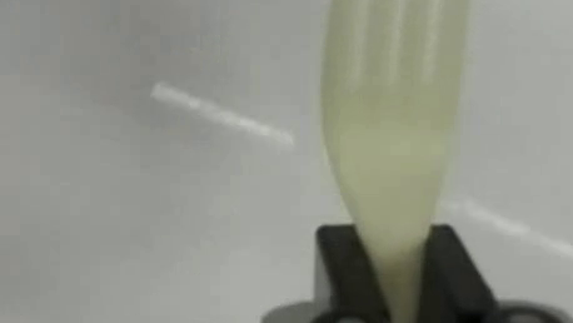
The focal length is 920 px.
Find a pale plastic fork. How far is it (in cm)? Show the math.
Pixel: (367, 150)
Edge pixels: (322, 107), (455, 122)
Size in the image = √((455 - 322)² + (122 - 107)²) = 134 px
True size ≈ 2.3 cm
Distance from the camera = focal length × true size / size in the image = 920 × 2.3 / 134 = 15.8 cm
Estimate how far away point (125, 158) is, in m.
0.231
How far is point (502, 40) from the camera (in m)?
0.216
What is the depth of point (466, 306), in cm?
13.6
